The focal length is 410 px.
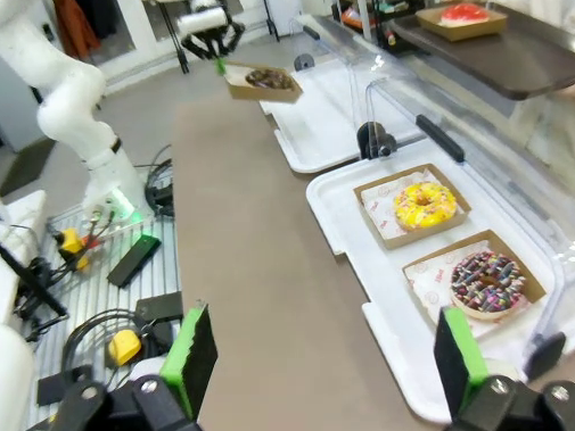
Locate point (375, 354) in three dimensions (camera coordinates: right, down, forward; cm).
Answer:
(10.5, 16.9, 47.3)

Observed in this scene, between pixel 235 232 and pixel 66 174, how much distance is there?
112.92 inches

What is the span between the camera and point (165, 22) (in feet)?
11.983

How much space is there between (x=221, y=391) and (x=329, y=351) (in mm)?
147

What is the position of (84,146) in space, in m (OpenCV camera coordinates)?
(-0.489, -0.163, 0.902)

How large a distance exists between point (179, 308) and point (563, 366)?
0.665 m

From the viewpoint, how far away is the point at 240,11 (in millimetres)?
3746

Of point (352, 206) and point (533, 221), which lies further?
point (352, 206)

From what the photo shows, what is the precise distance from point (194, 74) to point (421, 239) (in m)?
3.570

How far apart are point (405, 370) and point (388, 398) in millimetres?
39

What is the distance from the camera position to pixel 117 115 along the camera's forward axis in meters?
3.487

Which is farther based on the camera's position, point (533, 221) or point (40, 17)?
point (40, 17)

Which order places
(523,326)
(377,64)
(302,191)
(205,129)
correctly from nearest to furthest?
(523,326) → (377,64) → (302,191) → (205,129)

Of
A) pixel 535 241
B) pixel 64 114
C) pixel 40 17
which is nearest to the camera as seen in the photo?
pixel 535 241

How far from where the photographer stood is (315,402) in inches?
17.62

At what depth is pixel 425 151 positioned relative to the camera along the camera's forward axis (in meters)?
0.694

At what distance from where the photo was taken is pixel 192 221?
754mm

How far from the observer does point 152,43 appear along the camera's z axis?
12.336ft

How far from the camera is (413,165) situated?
67.1 cm

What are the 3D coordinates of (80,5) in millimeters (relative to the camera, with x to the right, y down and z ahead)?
(-2017, -1995, 3252)

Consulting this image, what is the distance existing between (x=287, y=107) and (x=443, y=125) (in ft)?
1.876

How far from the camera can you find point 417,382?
41.5 centimetres

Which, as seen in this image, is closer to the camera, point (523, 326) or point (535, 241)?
point (535, 241)
